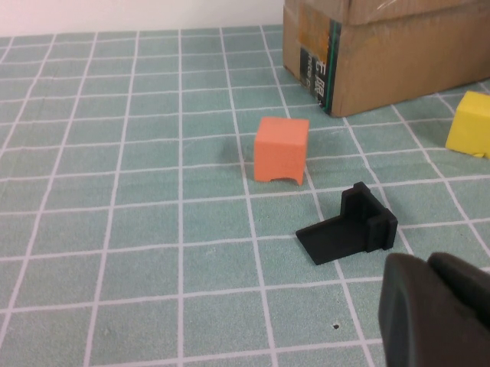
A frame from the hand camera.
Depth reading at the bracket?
30.5 cm
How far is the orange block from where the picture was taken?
32.7 cm
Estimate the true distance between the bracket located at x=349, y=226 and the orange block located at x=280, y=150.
7.1 cm
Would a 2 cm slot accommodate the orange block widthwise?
no
